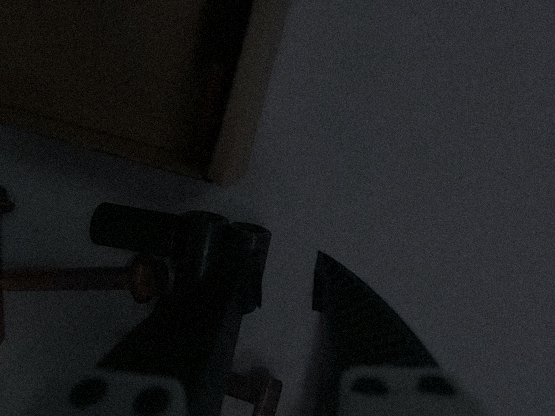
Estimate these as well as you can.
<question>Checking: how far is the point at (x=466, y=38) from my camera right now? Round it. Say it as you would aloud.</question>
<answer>fifteen centimetres</answer>
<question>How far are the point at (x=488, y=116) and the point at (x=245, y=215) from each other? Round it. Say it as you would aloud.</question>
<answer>ten centimetres</answer>
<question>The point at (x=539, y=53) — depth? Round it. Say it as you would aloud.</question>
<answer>fifteen centimetres</answer>
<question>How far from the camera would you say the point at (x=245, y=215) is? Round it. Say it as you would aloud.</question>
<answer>sixteen centimetres</answer>
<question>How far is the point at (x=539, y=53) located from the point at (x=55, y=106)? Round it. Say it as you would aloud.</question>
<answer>nineteen centimetres</answer>
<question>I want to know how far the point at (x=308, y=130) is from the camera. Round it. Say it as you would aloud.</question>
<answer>sixteen centimetres</answer>
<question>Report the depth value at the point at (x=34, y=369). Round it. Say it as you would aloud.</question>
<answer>eighteen centimetres</answer>
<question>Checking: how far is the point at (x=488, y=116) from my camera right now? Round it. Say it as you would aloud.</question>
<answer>fifteen centimetres</answer>
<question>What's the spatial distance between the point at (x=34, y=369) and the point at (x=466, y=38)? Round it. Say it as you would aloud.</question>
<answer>twenty-three centimetres</answer>
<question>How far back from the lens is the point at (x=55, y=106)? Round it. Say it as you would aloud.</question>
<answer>sixteen centimetres</answer>
